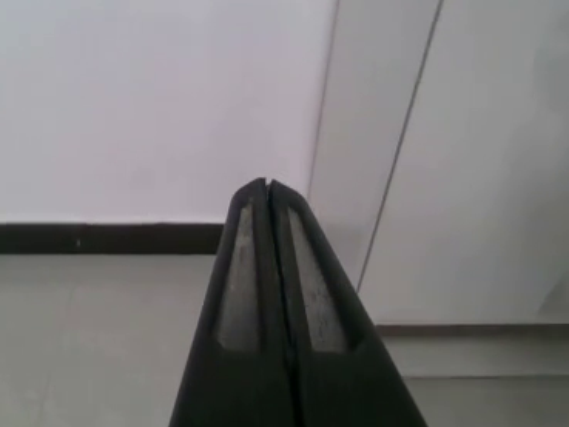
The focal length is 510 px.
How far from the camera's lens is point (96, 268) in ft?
2.043

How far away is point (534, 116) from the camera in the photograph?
1.216 ft

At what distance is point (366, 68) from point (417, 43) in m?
0.089

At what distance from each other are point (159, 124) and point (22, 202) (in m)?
0.201

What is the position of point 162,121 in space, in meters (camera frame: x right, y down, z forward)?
(-0.136, -0.103, 0.543)

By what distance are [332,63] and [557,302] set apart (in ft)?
1.126

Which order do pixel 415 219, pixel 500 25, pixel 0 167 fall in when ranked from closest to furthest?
pixel 500 25
pixel 415 219
pixel 0 167

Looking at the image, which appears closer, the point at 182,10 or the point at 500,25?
the point at 500,25

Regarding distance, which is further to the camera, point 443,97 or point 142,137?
point 142,137

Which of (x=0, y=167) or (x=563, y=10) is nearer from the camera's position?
(x=563, y=10)

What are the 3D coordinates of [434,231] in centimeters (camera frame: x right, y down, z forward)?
(12.1, 1.5, 43.0)

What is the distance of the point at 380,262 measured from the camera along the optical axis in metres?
0.443

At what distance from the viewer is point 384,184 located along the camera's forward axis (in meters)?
0.392

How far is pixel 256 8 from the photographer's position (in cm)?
48.8

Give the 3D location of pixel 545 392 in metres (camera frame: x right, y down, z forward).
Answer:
(0.296, 0.205, 0.607)

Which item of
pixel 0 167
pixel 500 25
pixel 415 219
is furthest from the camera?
pixel 0 167

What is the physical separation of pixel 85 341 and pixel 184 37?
0.354 metres

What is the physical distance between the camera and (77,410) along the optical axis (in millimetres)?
500

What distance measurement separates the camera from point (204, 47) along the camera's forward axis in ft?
1.649

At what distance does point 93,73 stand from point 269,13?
0.189 meters

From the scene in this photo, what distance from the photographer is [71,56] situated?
0.487 m

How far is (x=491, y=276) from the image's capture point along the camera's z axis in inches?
18.91

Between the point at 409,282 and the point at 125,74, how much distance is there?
348 mm
